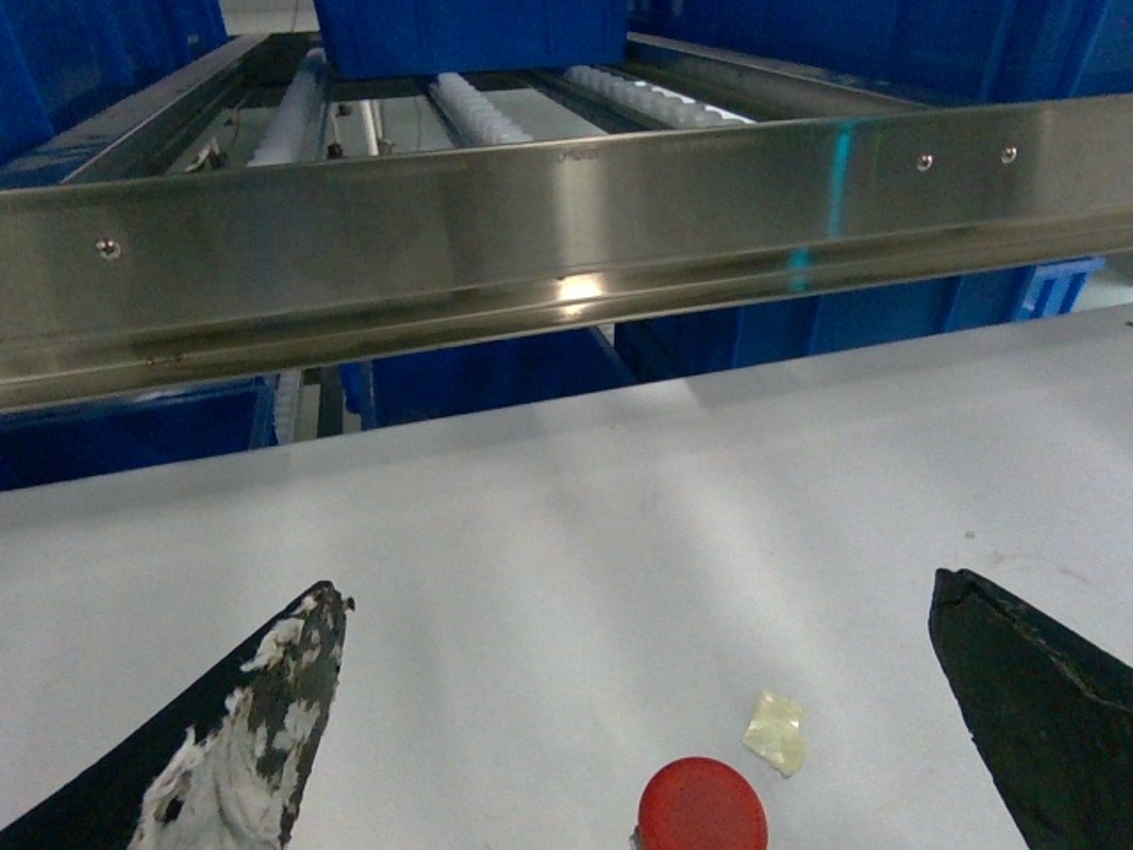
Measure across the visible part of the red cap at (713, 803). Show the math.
Real size ~ 3.6 cm
Opposite edges: (639, 803), (760, 803)
Size in pixels = 760 - 639 = 121 px
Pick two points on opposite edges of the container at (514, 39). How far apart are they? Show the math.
Real size ~ 32.1 cm
Opposite edges: (324, 39), (624, 39)
Size in pixels = 624 - 324 = 300 px
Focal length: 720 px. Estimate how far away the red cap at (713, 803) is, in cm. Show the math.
Distance = focal length * real size / size in pixels = 720 * 3.6 / 121 = 21.4 cm
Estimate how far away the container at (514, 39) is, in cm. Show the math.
Distance = focal length * real size / size in pixels = 720 * 32.1 / 300 = 77.0 cm
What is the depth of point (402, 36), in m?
0.742
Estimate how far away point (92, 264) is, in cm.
30.6
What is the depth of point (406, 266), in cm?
34.7
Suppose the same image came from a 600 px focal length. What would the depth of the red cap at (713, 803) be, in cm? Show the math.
Distance = focal length * real size / size in pixels = 600 * 3.6 / 121 = 17.9 cm
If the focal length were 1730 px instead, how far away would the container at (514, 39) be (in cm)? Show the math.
Distance = focal length * real size / size in pixels = 1730 * 32.1 / 300 = 185.1 cm
